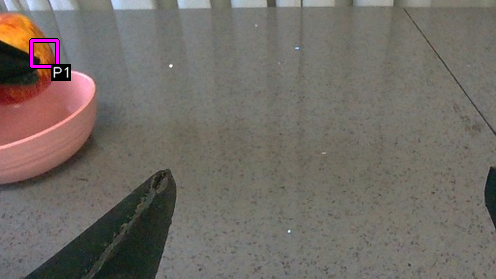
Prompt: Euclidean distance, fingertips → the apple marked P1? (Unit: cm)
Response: 26.8 centimetres

